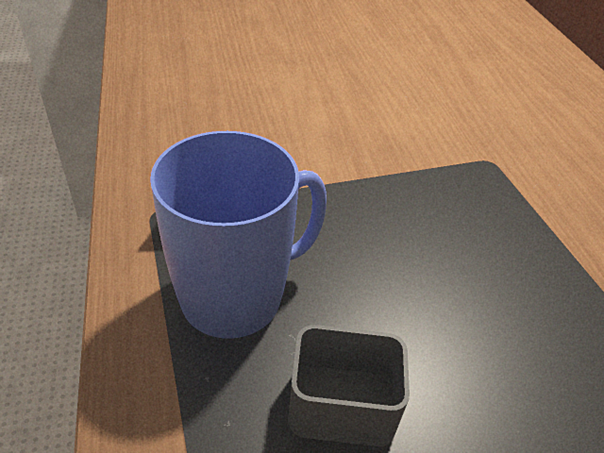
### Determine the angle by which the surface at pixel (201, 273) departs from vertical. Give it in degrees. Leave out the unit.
2

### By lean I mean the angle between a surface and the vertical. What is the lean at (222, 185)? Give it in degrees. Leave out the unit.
2

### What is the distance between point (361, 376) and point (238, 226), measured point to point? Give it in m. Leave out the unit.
0.140

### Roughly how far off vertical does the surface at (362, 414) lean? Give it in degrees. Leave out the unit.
0

